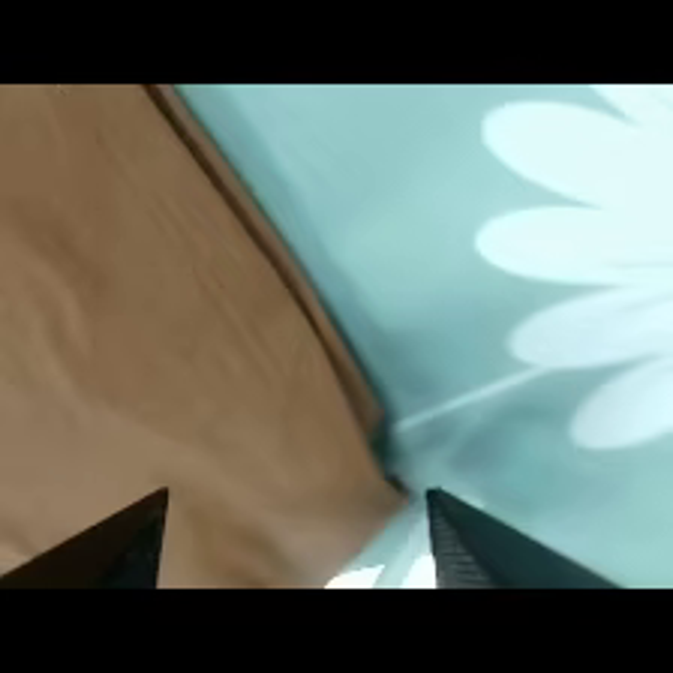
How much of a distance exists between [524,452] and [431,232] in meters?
0.058

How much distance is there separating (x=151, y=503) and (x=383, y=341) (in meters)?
0.073

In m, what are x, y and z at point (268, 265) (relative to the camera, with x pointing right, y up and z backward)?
(-0.006, 0.028, -0.177)

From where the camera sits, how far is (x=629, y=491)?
0.157 m

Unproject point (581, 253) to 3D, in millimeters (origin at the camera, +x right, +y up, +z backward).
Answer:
(58, 24, -138)

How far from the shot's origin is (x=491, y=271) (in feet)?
0.489

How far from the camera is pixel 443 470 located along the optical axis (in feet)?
0.595

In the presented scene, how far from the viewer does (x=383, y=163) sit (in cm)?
15.0

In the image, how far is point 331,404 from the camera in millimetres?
187

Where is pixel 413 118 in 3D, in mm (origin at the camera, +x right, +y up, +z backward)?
(25, 53, -142)

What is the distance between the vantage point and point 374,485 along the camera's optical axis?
195 mm

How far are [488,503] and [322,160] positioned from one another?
0.096 metres

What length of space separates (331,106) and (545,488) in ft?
0.337

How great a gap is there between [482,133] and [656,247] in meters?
0.040

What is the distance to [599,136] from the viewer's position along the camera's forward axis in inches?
4.99

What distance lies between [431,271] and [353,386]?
0.040m

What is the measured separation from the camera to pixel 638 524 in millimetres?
160

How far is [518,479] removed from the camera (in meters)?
0.171
